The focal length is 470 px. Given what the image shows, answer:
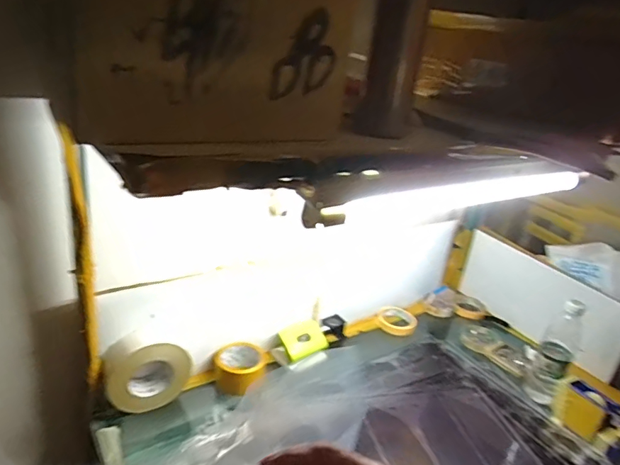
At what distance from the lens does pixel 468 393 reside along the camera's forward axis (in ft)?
3.332

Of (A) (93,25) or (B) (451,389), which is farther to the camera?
(B) (451,389)

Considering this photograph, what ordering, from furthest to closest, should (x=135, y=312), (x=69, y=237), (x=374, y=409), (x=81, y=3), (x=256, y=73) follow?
(x=374, y=409) > (x=135, y=312) > (x=69, y=237) > (x=256, y=73) > (x=81, y=3)

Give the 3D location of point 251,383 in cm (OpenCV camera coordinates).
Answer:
(-11.9, 30.8, 95.4)

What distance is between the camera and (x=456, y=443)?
2.915ft

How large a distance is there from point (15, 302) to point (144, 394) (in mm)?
273

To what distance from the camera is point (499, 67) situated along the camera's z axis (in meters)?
0.947

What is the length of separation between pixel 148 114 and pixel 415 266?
3.719 feet

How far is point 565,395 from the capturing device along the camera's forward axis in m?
0.960

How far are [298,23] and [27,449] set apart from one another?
34.54 inches

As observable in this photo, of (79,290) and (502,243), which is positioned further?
(502,243)

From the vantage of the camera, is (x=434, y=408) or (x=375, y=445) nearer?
(x=375, y=445)

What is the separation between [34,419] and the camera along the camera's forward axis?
2.750 ft

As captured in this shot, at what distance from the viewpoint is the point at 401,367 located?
1.068 m

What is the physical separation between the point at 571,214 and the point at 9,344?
1.330 m

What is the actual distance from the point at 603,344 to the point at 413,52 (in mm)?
887

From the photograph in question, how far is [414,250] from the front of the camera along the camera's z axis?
1.408 m

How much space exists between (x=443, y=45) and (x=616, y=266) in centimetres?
62.9

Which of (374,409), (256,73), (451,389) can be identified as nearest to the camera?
(256,73)

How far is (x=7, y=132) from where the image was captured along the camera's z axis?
0.635m

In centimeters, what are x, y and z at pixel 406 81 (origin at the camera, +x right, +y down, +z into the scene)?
(11.6, -18.4, 57.7)

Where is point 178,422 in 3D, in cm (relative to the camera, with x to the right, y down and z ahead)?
(-27.3, 39.5, 96.9)

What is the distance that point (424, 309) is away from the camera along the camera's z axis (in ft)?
4.346
